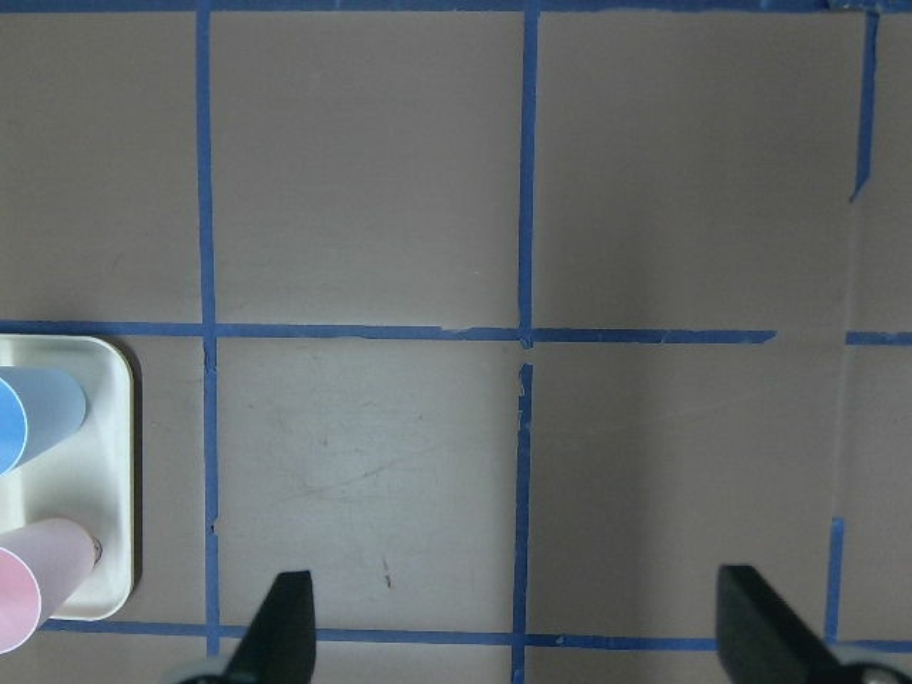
The straight-line distance between the gripper tips and the cup at (43, 402) is 413 mm.
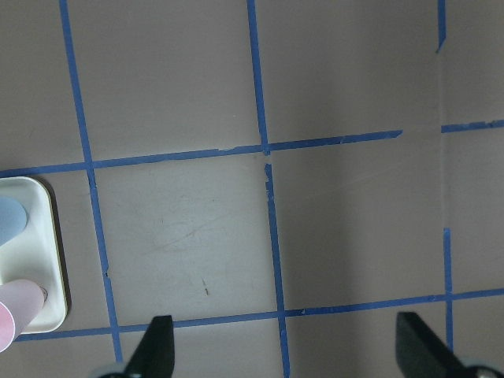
The straight-line distance between the gripper tips and the cup at (12, 214) is 446 mm.
